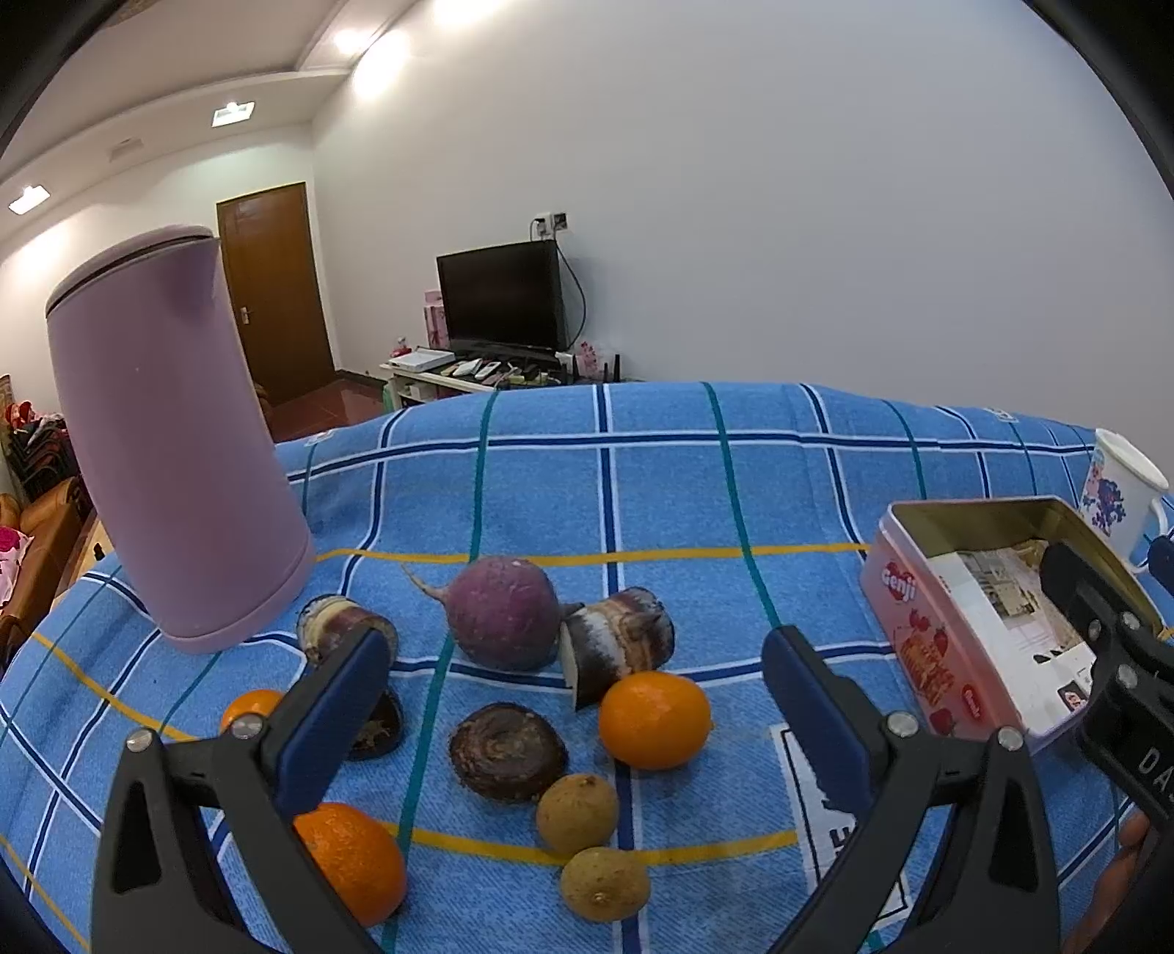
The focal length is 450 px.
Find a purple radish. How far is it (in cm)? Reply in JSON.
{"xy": [503, 610], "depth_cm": 16.6}
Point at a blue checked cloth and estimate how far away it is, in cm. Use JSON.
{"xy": [670, 478], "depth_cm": 27.1}
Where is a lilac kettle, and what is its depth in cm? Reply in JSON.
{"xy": [193, 498], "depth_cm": 17.0}
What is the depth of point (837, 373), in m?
1.102
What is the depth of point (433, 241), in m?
2.081
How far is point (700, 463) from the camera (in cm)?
27.4
